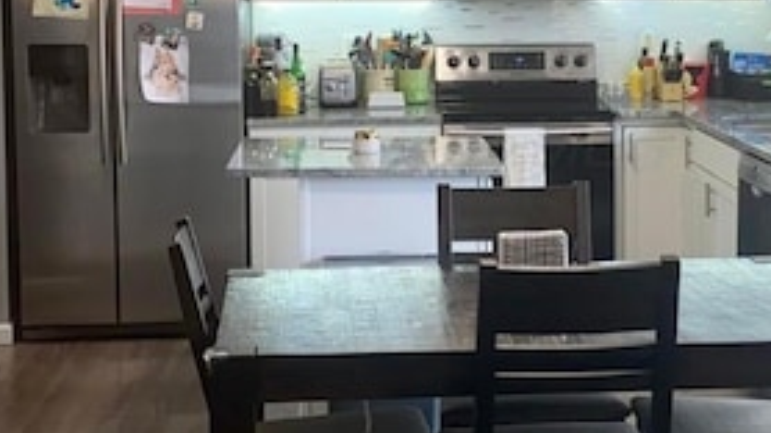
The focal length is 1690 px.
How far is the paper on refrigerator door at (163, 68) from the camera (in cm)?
693.8
